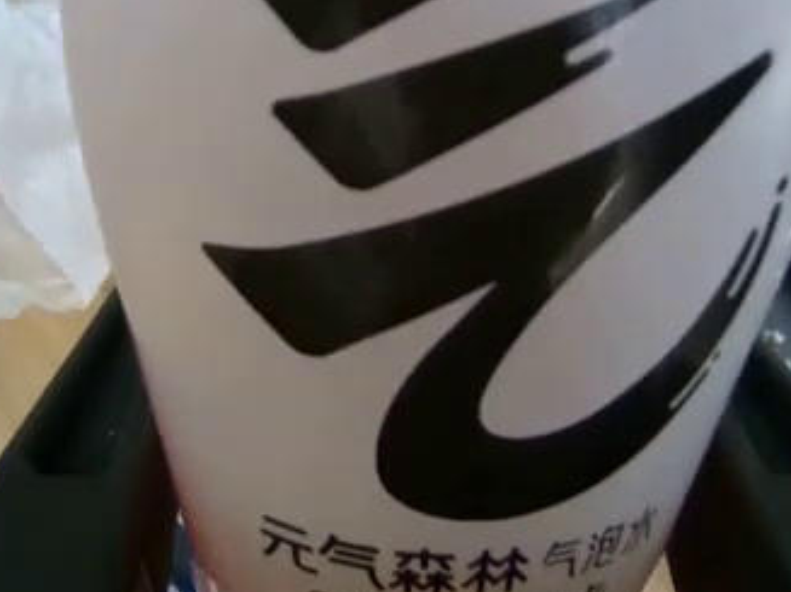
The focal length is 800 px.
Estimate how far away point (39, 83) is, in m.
0.263
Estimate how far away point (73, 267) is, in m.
0.258
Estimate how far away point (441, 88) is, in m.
0.052
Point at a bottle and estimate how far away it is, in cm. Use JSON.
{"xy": [463, 56], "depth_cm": 5.1}
